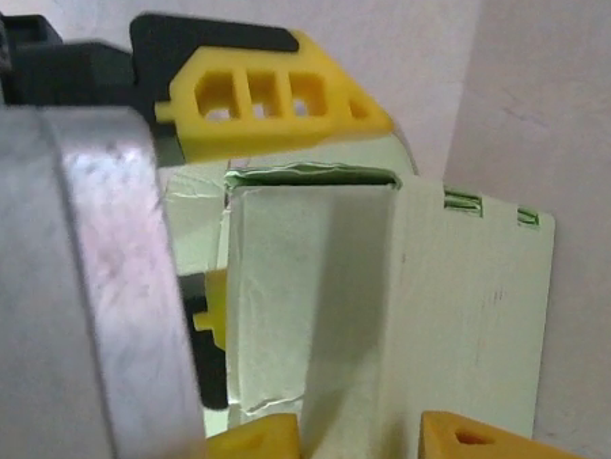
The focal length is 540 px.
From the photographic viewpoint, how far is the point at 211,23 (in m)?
0.119

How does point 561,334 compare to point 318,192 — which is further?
point 561,334

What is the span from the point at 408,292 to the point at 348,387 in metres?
0.018

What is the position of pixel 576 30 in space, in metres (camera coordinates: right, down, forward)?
(0.085, -0.062, 0.161)

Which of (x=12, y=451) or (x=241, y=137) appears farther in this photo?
(x=241, y=137)

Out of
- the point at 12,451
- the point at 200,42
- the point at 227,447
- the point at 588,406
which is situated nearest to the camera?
the point at 12,451

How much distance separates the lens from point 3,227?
4.6 cm

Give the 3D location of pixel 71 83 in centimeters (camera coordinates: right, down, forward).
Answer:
(-4.6, -2.9, 10.9)

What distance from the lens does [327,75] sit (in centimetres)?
13.3

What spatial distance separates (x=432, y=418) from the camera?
8.3 centimetres

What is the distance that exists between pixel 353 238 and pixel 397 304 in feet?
0.042

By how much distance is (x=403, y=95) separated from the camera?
19.5 cm

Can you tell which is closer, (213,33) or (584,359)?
(213,33)

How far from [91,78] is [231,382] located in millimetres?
65

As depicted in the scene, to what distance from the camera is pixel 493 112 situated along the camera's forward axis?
17.5 cm

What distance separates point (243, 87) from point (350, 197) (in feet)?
0.161

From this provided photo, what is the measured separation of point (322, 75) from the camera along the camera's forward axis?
0.433ft

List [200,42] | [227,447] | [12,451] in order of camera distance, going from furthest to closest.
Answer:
[200,42], [227,447], [12,451]

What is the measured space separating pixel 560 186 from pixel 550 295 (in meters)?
0.034

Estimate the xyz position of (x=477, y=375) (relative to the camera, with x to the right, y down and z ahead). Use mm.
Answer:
(40, 34, 119)

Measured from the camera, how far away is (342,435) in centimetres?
8.7

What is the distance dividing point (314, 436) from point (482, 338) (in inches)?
1.98

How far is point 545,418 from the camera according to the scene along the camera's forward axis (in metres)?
0.159
